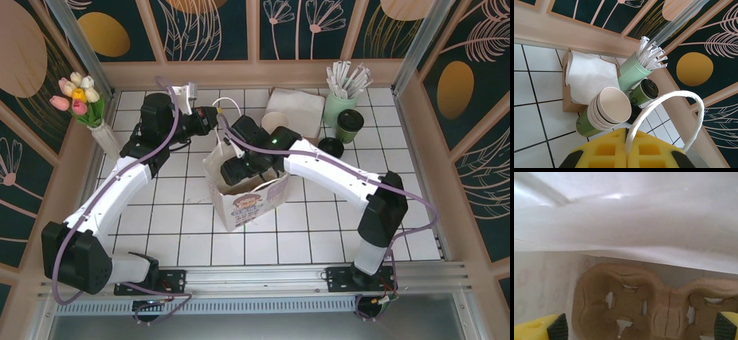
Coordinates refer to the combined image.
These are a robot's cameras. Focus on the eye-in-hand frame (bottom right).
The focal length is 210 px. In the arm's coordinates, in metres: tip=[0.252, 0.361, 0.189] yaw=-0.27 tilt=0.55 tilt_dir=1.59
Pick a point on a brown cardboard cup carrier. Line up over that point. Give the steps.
Brown cardboard cup carrier: pixel (667, 314)
Spot straight below the gripper: (662, 283)
Offset right in the picture ≈ 0.005 m
Offset up in the picture ≈ -0.035 m
Picture right, in the arm's axes = (cos(yaw), sin(yaw)) = (cos(-0.27), sin(-0.27)) = (0.964, -0.267)
Picture up, in the arm's axes = (-sin(yaw), cos(yaw)) = (0.267, 0.964)
Move = offset right · picture right + offset up · picture up = 0.005 · (0.964, -0.267) + (-0.035) · (0.267, 0.964) = (-0.005, -0.035) m
New position = tip + move = (0.252, 0.361) + (-0.005, -0.035) = (0.247, 0.326) m
Length of the move = √((-0.005)² + (-0.035)²) = 0.035 m
Lined up before moving (within 0.02 m)? 0.035 ≥ 0.02, so no
